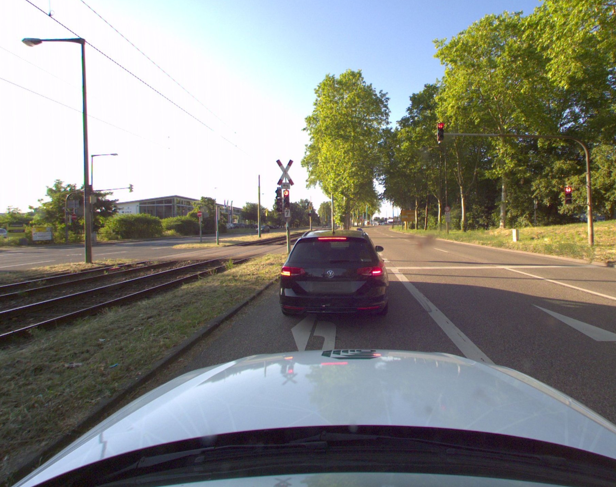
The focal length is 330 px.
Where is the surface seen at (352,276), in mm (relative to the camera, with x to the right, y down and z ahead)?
(682, 457, 4799)

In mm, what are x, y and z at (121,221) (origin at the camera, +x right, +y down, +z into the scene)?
(-25577, -3127, 49553)

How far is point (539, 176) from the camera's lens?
30.6 meters

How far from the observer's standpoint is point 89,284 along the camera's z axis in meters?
11.3

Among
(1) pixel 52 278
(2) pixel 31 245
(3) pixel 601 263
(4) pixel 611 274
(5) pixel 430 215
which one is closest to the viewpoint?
(4) pixel 611 274

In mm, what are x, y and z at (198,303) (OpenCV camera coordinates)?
(-2021, 1098, 6644)

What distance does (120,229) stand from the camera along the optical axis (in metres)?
49.0

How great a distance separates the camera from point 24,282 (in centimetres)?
1180

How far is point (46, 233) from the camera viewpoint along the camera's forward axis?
37183 millimetres

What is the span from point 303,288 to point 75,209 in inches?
1685

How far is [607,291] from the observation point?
6.67 m

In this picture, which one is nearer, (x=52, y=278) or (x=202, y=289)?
(x=202, y=289)

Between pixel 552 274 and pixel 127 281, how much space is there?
518 inches

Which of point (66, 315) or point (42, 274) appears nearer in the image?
point (66, 315)

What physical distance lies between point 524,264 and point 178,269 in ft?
42.4

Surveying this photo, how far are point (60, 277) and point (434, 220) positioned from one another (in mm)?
68250

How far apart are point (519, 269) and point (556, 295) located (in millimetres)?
4055

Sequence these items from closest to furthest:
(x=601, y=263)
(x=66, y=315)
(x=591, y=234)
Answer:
(x=66, y=315) → (x=601, y=263) → (x=591, y=234)

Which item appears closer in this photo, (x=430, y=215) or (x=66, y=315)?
(x=66, y=315)

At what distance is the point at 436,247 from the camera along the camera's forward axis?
21.3 meters

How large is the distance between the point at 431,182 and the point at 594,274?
151ft

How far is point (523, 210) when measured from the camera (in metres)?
37.0

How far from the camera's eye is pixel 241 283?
8202 mm
